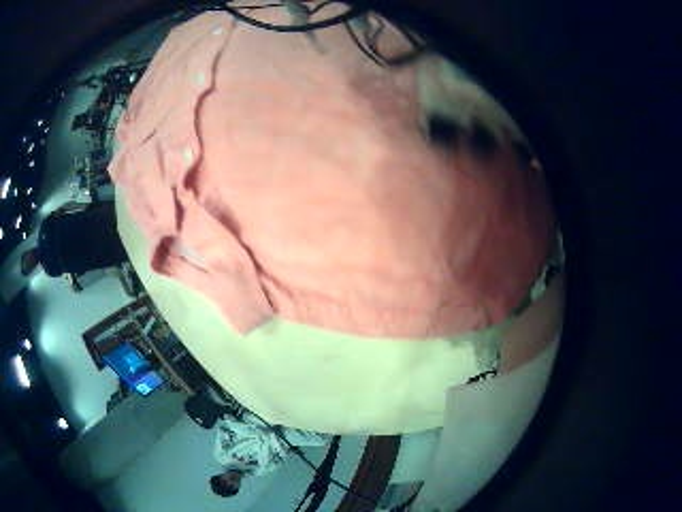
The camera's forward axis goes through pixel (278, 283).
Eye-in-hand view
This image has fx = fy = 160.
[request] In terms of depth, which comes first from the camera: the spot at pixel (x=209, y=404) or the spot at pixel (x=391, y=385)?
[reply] spot at pixel (x=391, y=385)
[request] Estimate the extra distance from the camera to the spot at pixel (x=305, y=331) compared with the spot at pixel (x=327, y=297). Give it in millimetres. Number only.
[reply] 22
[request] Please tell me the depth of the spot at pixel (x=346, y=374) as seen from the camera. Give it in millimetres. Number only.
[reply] 123
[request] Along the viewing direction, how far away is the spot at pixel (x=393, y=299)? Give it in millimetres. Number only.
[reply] 77
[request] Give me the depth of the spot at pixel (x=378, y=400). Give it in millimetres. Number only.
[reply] 118
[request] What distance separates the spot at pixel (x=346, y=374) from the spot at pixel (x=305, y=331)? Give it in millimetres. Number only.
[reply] 57
